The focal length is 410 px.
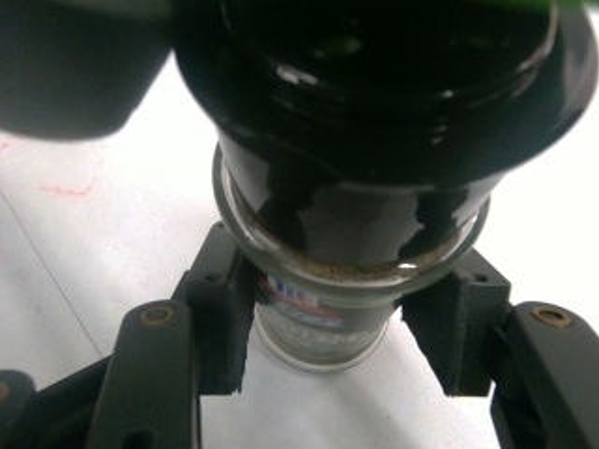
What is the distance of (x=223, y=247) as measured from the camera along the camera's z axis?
0.08m

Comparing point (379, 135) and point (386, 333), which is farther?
point (386, 333)

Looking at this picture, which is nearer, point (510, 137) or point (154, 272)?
point (510, 137)

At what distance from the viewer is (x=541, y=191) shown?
6.07 inches

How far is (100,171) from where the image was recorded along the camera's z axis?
155 mm

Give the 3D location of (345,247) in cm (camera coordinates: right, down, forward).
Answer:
(0.5, 0.2, 4.2)

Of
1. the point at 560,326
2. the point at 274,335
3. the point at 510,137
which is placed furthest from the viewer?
the point at 274,335

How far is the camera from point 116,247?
0.14 metres

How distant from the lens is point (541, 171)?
0.16 metres

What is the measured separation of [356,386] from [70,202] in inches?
4.67

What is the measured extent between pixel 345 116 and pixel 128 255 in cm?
12.6

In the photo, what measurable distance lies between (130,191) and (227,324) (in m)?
0.10

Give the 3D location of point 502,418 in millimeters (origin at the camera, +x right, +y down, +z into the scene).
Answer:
(32, 30, 64)

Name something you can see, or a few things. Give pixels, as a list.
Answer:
- small glass spice jar (321, 324)

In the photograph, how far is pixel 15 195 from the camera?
5.85 inches

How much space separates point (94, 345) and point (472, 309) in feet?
0.36

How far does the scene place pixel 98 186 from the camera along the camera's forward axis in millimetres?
151

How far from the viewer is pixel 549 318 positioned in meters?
0.06
